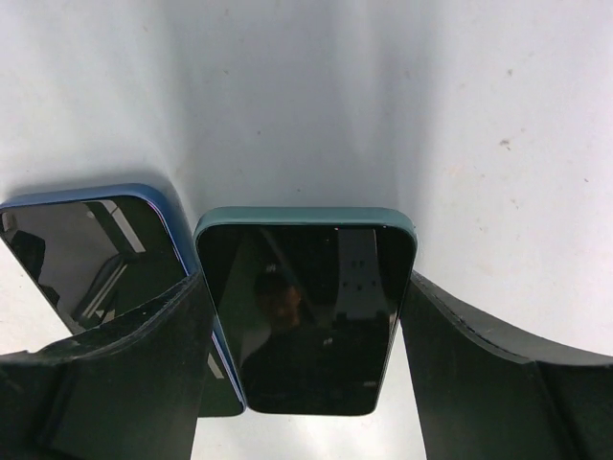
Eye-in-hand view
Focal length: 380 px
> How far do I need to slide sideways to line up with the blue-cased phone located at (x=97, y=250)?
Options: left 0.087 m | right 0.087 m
left 0.087 m
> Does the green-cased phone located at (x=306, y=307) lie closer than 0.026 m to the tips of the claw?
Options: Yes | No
Yes
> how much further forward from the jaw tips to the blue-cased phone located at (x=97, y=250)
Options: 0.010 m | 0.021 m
0.010 m
